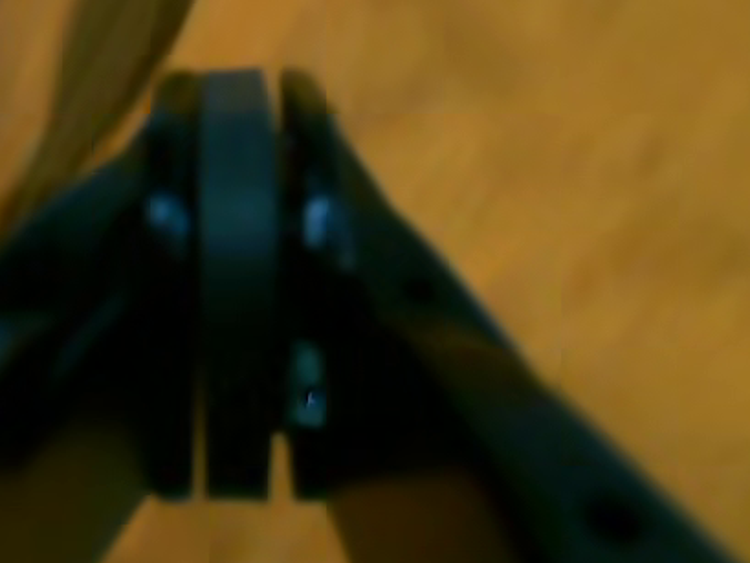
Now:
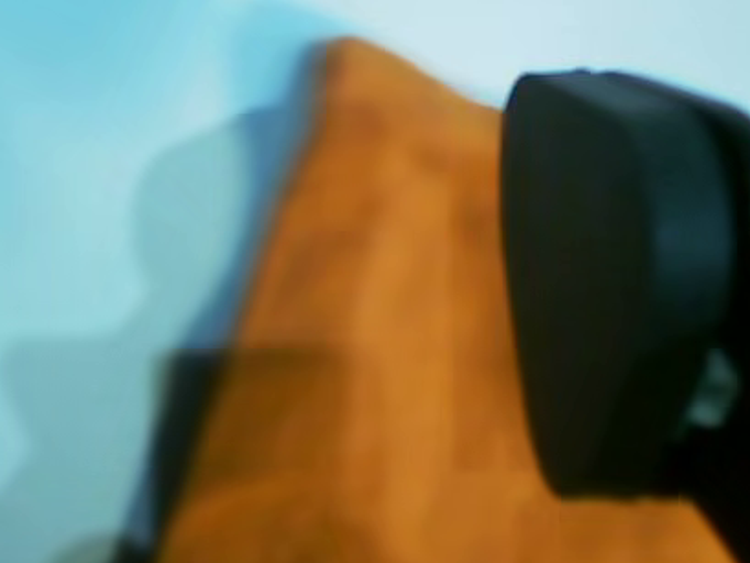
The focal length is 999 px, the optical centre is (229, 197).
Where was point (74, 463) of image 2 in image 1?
out of view
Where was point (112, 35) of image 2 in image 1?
out of view
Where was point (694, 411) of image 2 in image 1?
on the gripper
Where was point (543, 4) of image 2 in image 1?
out of view
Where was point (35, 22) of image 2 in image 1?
out of view
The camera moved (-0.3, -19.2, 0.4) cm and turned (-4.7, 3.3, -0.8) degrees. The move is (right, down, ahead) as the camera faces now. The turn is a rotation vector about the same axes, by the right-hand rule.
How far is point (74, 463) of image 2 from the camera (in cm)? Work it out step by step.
In image 1: out of view, so can't triangulate
Depth by eye ≈ 16.0 cm
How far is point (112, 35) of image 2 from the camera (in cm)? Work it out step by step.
In image 1: out of view, so can't triangulate
Depth by eye ≈ 15.5 cm
